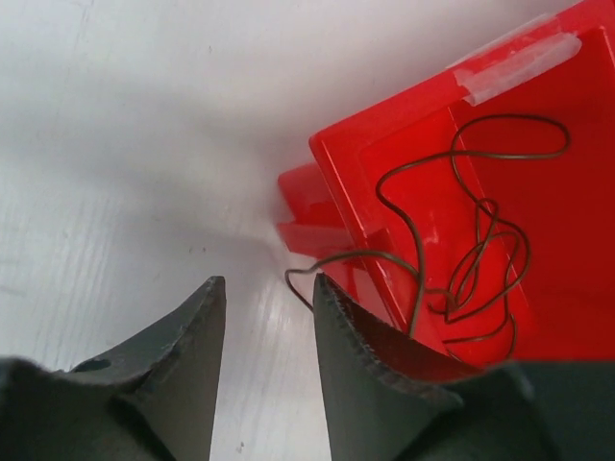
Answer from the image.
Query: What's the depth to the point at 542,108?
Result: Looks like 179mm.
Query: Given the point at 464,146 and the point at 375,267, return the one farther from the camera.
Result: The point at 464,146.
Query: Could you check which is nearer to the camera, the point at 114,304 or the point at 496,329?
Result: The point at 114,304.
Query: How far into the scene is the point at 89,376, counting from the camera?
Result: 60mm from the camera.
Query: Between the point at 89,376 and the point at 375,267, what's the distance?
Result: roughly 80mm
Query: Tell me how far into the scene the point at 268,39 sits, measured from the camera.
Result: Roughly 187mm from the viewpoint.
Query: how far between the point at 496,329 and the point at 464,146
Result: They're about 99mm apart.
